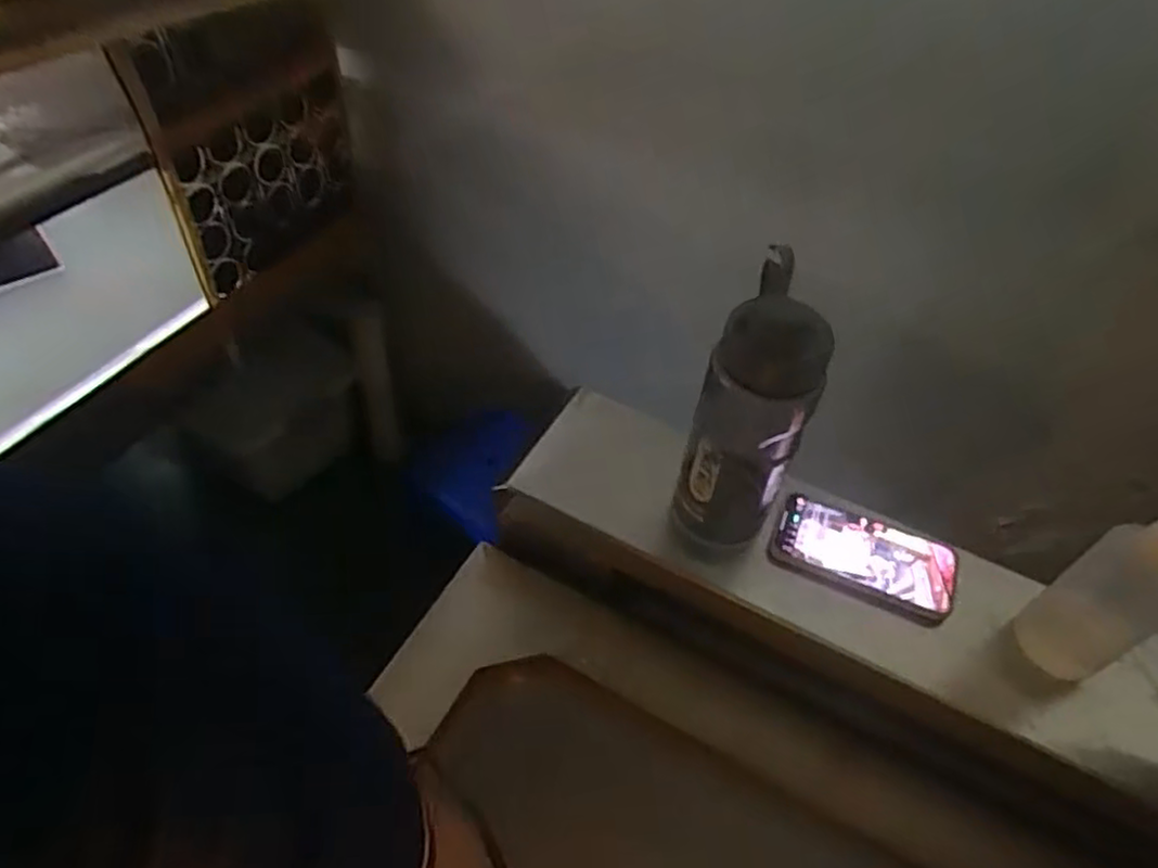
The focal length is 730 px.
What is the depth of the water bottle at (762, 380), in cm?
63.0
